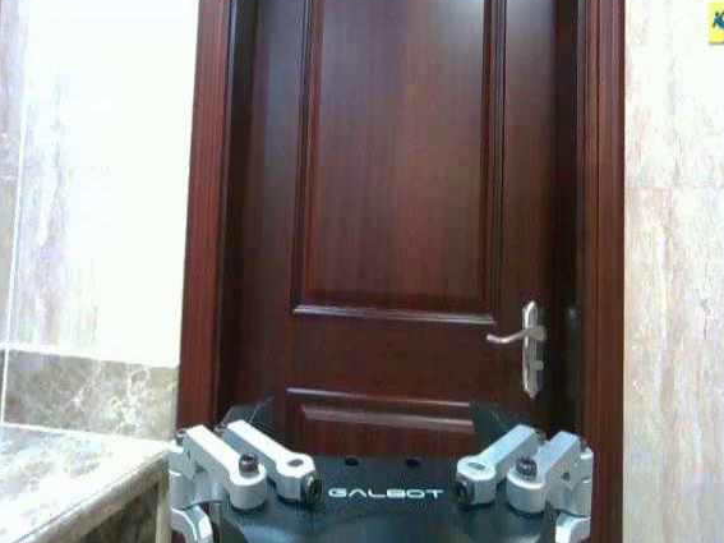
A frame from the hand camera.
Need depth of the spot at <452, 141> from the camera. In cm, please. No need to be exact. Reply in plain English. Seen from the camera, the spot at <452, 141> lies at a depth of 92 centimeters.
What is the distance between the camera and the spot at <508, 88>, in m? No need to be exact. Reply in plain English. The estimated depth of the spot at <508, 88> from the camera is 0.92 meters.
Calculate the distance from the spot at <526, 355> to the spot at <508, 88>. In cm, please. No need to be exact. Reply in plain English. As the crow flies, the spot at <526, 355> to the spot at <508, 88> is 44 centimeters.
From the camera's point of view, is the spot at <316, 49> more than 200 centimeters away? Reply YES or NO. NO.
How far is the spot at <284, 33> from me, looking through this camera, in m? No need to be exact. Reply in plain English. From where the picture was taken, the spot at <284, 33> is about 0.96 meters away.
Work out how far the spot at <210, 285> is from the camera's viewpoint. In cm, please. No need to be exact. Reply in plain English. The depth of the spot at <210, 285> is 81 centimeters.
